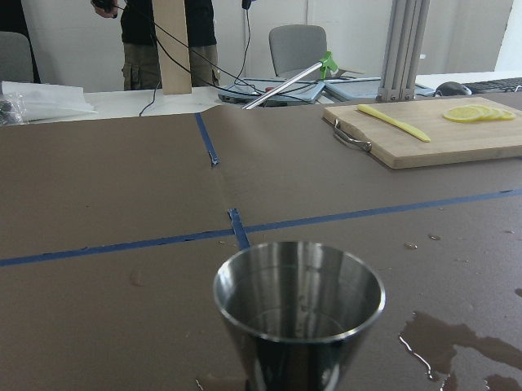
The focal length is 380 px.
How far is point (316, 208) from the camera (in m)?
0.39
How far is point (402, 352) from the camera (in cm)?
23.6
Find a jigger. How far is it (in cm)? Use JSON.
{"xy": [299, 303], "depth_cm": 21.3}
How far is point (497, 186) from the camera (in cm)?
43.3
